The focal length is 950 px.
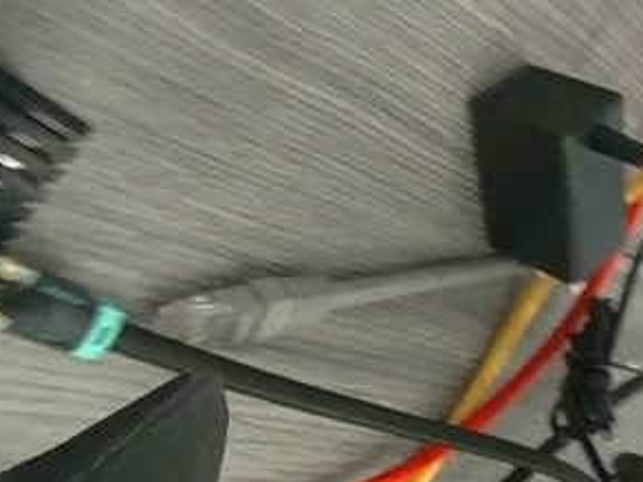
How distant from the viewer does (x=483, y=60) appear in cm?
25.0

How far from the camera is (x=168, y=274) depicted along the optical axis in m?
0.212

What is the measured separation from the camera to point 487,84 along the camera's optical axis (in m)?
0.255

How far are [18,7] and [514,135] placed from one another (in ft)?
0.409

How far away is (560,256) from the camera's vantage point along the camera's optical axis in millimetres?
254

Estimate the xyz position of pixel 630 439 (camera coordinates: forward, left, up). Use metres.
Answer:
(0.395, -0.134, -0.086)

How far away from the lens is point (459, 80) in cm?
24.7

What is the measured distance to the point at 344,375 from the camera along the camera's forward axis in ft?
0.854

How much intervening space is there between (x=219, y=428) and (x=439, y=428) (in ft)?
0.364

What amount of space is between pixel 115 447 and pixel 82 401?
103 mm

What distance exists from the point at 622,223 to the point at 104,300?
14.2 cm

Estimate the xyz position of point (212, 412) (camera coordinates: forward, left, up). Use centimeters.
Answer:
(14.9, 1.6, -2.6)

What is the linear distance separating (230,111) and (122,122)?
24 mm

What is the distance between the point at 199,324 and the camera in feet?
0.691

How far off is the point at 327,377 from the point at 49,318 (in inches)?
3.80

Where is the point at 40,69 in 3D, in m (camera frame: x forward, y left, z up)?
(0.179, 0.049, 0.030)

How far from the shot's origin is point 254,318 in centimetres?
21.5

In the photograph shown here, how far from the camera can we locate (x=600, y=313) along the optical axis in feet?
0.962
